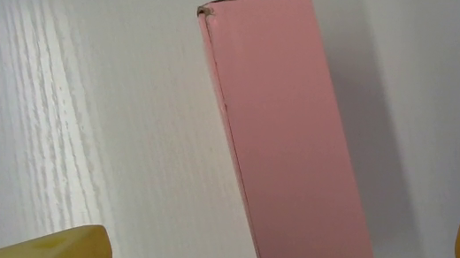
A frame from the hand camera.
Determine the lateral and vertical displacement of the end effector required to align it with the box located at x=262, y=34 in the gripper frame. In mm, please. left by 5mm / up by 43mm
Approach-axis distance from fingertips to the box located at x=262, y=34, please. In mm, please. 46mm
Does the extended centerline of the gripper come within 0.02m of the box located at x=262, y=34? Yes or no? no
